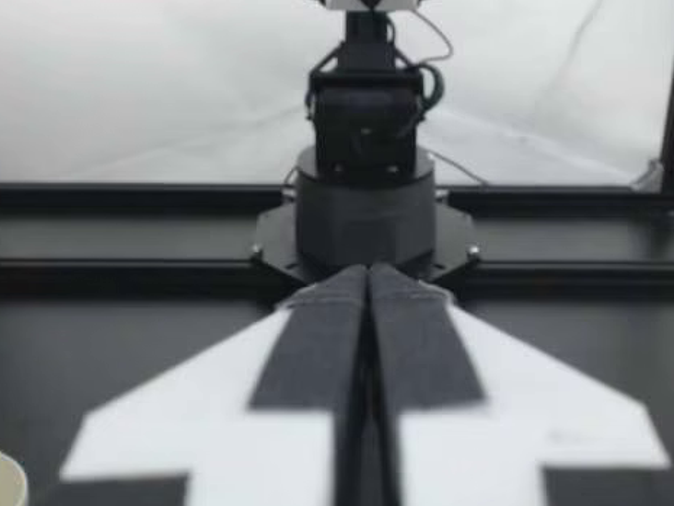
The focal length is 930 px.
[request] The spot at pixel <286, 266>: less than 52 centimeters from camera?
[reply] No
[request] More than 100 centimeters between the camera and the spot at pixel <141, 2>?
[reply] No
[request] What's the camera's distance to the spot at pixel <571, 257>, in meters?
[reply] Approximately 0.793 meters
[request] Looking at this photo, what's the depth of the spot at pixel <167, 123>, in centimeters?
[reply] Approximately 91.6 centimeters
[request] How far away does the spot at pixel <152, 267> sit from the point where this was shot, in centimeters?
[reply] Approximately 74.9 centimeters
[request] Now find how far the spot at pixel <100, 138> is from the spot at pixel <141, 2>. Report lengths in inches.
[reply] Approximately 5.4 inches
